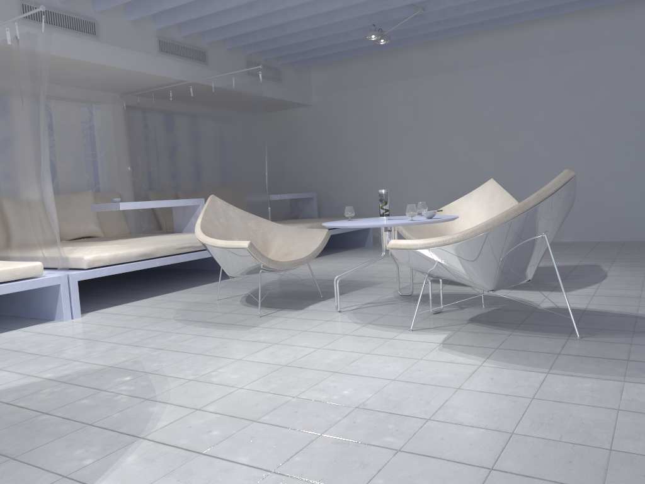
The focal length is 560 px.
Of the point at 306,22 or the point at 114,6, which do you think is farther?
the point at 306,22

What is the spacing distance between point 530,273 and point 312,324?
1173 millimetres

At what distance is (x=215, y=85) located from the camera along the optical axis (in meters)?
6.30

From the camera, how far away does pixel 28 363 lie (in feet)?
8.68

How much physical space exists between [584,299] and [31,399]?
2929mm

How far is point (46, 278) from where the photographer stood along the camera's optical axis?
11.5ft

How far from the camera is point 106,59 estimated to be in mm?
5074

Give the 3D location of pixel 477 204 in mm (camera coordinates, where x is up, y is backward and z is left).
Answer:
(293, -4362, -1207)

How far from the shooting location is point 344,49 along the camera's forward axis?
6824 mm

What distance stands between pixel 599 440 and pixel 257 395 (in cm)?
111

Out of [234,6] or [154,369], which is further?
[234,6]

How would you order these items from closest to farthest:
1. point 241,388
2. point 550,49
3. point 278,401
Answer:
point 278,401 < point 241,388 < point 550,49

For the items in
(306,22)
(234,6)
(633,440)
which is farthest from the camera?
(306,22)

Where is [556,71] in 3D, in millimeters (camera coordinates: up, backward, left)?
(1937, -6350, -2660)

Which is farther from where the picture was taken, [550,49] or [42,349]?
[550,49]

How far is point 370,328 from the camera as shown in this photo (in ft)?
9.61

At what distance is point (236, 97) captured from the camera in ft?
18.1

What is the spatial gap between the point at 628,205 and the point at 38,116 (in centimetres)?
577

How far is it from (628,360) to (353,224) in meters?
1.50

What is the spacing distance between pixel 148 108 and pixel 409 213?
413 centimetres

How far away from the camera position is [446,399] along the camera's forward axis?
188 centimetres

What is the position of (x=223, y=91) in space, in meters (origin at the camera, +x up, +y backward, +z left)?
(1.51, -5.59, 0.99)

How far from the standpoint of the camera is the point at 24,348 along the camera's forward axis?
2934 mm
